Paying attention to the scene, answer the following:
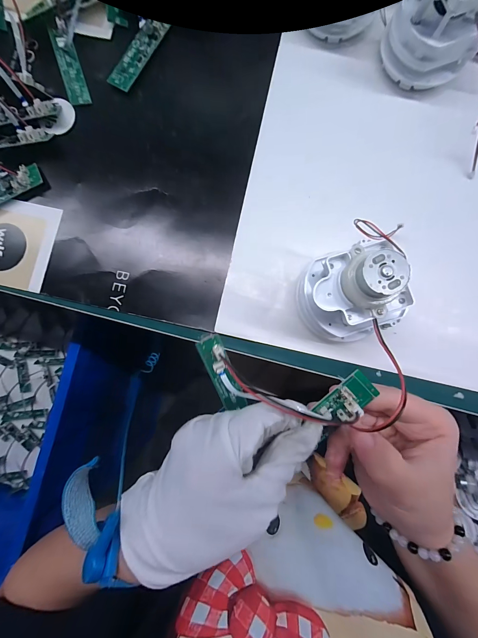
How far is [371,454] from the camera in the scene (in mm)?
142

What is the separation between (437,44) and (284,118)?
114 millimetres

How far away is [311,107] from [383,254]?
18.1cm

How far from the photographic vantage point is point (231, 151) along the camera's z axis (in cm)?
23.2

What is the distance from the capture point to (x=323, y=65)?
9.14 inches

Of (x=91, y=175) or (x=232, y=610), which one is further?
(x=91, y=175)

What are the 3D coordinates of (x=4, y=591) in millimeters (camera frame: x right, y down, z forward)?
(-183, 212, 212)

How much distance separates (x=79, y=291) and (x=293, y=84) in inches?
10.09

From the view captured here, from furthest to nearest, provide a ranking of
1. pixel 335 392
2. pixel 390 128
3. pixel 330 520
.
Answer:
pixel 390 128 → pixel 330 520 → pixel 335 392

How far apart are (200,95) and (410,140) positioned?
185mm

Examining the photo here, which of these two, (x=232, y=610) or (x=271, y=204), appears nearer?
(x=232, y=610)

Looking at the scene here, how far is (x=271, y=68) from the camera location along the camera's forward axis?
23.4cm

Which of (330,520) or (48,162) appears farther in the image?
(48,162)

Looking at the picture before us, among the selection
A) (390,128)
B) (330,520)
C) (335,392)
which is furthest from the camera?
(390,128)

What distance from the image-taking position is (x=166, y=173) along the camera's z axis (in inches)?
9.33

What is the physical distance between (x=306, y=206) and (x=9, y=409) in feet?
2.23

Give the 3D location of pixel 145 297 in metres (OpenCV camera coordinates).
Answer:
(-0.079, -0.018, 0.229)

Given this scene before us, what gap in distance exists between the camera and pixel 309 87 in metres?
0.24

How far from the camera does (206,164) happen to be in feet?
0.77

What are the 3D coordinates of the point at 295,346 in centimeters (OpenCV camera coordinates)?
(4.6, 2.3, 22.2)

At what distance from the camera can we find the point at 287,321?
223mm

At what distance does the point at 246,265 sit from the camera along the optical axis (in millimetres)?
224

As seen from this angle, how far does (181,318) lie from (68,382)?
28.6 cm
